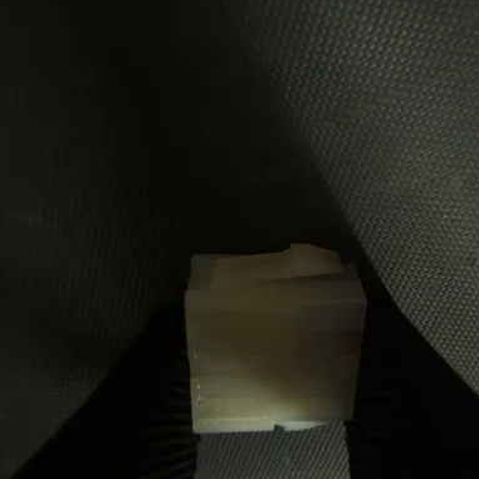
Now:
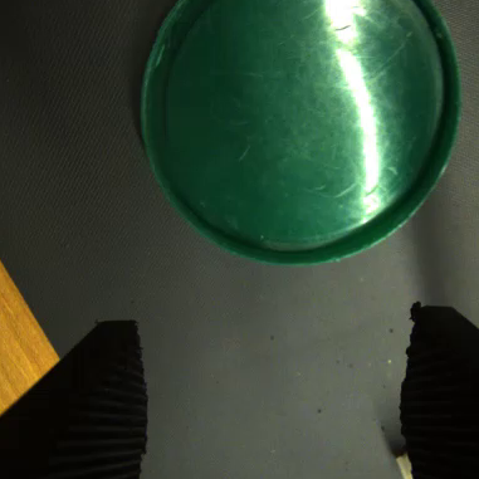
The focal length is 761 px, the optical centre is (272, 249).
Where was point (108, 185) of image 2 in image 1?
out of view
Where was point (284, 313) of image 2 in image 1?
out of view
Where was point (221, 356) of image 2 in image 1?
out of view
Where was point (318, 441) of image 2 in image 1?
out of view
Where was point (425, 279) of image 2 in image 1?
out of view
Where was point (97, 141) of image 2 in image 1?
out of view
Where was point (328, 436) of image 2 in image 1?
out of view
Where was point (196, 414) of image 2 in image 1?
out of view
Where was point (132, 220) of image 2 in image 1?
out of view
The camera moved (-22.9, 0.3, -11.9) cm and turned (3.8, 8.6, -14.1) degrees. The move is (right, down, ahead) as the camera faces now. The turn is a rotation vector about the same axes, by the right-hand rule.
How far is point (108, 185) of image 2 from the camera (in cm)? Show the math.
In image 1: out of view, so can't triangulate
Estimated depth ≈ 25.6 cm
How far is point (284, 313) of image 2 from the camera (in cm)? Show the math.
In image 1: out of view, so can't triangulate
Estimated depth ≈ 28.1 cm
